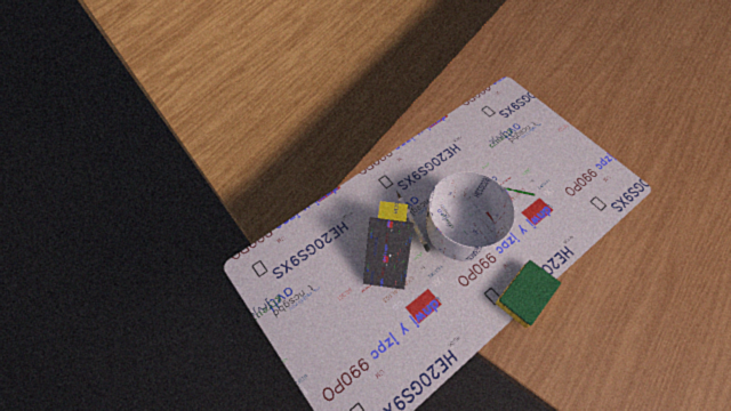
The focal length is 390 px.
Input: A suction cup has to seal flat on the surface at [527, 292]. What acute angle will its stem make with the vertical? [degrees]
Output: 0°
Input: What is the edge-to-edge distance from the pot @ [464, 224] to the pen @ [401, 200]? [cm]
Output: 0.8 centimetres
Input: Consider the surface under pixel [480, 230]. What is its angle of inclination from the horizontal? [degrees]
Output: 0°
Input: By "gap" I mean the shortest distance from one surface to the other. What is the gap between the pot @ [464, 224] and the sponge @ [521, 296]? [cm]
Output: 5.0 centimetres
